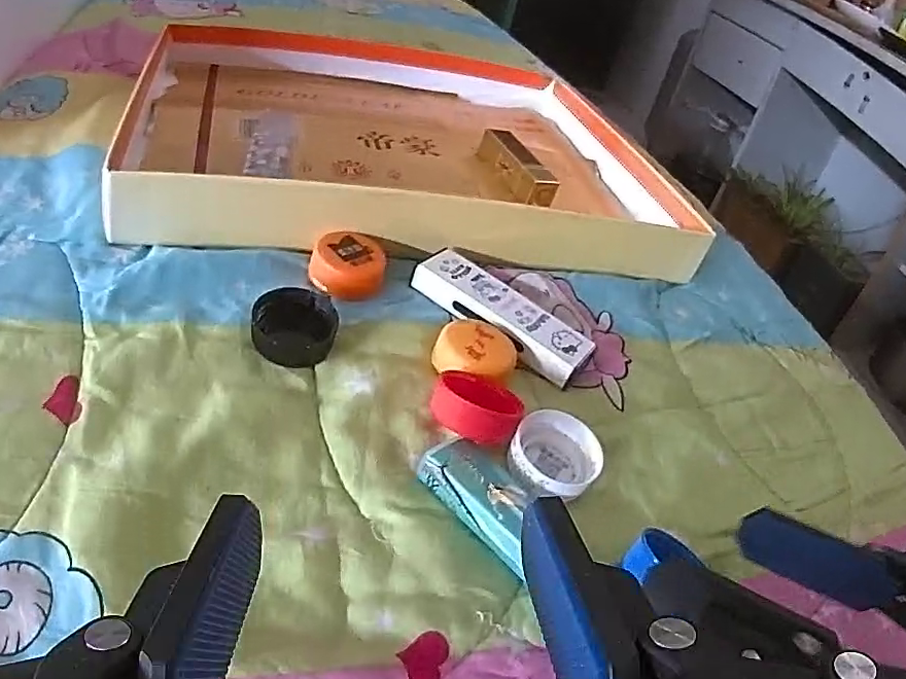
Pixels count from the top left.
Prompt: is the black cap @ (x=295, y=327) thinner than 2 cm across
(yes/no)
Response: no

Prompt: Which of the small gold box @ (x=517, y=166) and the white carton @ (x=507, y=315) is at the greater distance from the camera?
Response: the small gold box

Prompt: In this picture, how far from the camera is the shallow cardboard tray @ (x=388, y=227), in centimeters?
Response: 26.7 cm

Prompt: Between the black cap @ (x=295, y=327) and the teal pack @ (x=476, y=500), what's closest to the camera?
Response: the teal pack

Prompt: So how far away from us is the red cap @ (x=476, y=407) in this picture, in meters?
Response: 0.195 m

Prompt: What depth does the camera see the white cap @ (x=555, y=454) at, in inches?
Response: 8.0 in

